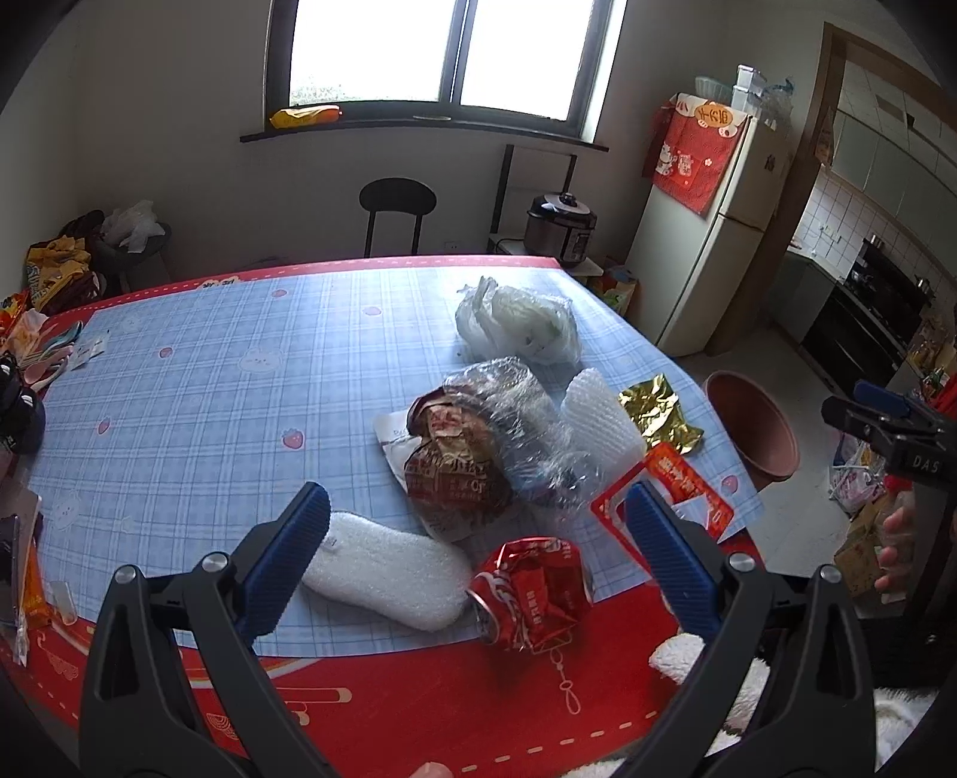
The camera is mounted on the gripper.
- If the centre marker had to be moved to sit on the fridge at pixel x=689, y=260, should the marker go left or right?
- Right.
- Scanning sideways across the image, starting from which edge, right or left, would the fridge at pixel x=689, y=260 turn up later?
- Left.
